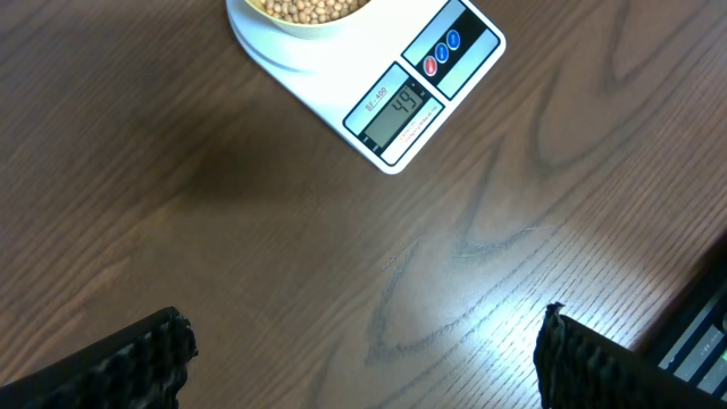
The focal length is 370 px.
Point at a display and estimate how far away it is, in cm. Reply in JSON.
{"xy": [404, 102], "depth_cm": 29.9}
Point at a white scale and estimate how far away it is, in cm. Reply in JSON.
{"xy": [384, 77], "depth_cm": 29.7}
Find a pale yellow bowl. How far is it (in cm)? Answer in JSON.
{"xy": [324, 30], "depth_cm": 25.1}
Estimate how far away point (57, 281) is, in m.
0.31
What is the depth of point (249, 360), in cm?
30.7
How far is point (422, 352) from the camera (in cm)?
30.7
